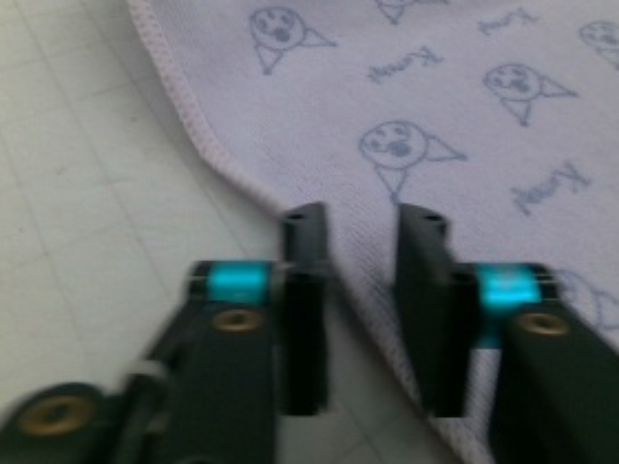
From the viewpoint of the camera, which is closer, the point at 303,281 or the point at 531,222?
the point at 303,281

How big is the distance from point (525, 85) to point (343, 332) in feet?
0.399

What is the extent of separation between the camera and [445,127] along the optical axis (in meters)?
0.143

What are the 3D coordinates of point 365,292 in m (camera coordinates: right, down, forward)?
(0.011, 0.012, 0.096)

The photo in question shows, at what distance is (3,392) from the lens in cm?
9.4

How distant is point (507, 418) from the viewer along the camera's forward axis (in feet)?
0.227

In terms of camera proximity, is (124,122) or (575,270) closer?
(575,270)

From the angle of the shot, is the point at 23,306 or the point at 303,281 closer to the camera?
the point at 303,281

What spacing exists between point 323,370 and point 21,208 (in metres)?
0.088

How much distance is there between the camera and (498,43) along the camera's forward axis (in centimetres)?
17.3

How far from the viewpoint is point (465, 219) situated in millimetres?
118

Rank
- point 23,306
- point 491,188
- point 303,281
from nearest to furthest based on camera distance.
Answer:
1. point 303,281
2. point 23,306
3. point 491,188

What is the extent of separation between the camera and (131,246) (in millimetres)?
114

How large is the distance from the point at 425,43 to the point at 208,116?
0.289ft

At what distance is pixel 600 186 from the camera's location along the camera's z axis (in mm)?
135

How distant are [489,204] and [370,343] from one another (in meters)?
0.056

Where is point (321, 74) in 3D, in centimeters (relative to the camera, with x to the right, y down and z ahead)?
(0.4, -5.0, 15.1)

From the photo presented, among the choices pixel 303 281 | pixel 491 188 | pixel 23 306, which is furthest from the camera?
pixel 491 188

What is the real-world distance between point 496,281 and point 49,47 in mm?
152

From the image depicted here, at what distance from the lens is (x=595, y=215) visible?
0.414 ft

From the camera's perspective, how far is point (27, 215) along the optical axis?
4.60 inches

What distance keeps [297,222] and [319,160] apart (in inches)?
1.54

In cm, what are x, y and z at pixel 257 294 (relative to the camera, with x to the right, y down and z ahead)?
(-0.8, 1.0, 7.6)
